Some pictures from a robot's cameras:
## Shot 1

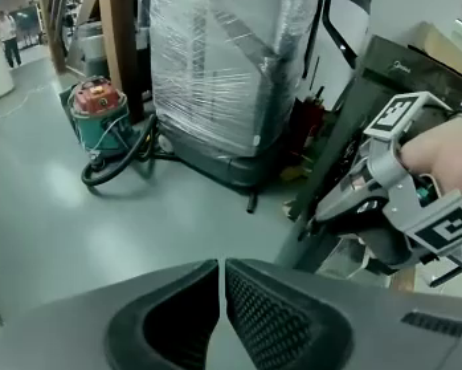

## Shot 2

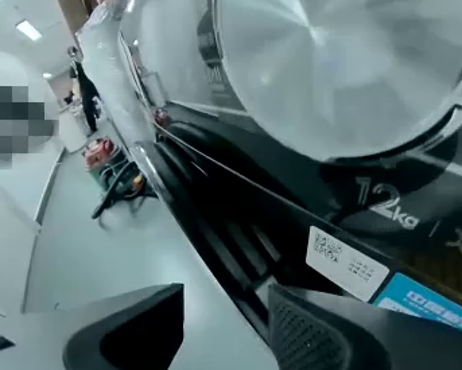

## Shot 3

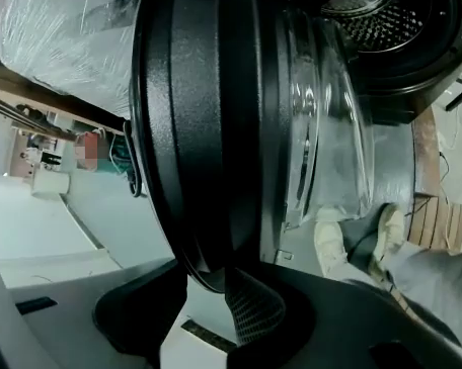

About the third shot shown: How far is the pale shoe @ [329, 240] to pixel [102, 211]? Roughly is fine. Approximately 1.91 meters
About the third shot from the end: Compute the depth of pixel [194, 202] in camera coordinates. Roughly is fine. Approximately 1.00 meters
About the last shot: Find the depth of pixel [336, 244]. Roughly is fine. Approximately 0.51 meters
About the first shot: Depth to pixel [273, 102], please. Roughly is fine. Approximately 0.76 meters
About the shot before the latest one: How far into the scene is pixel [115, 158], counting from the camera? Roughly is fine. Approximately 1.32 meters
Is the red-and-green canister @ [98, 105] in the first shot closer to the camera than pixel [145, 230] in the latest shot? Yep
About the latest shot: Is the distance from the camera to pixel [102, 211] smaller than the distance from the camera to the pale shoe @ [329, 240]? Nope
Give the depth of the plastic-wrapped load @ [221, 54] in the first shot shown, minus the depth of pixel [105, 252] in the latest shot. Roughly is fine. -0.53 meters
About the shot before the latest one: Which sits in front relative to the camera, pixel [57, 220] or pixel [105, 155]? Pixel [105, 155]
